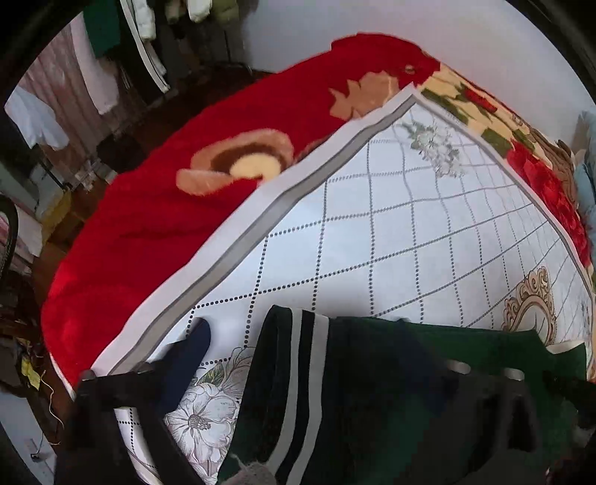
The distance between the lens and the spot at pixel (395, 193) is 0.27m.
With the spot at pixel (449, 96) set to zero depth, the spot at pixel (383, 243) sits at -0.19m.
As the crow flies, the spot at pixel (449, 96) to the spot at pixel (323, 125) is 0.48m.
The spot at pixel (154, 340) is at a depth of 0.19m.
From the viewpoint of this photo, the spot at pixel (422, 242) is 0.24m away.
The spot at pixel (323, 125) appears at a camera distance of 0.31m.
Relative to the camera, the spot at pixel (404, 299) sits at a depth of 0.21m.
